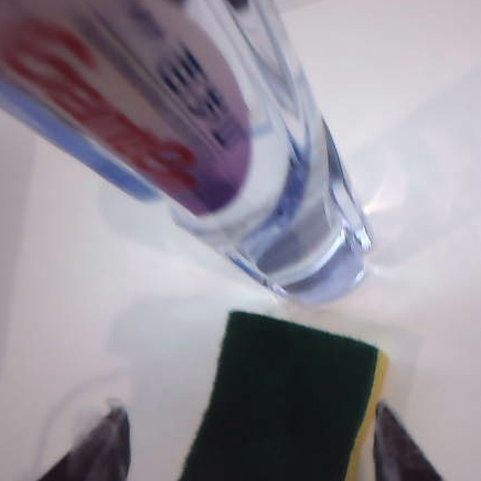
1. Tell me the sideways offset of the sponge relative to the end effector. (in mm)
Maybe 3 millimetres right.
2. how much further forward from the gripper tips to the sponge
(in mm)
72 millimetres more.
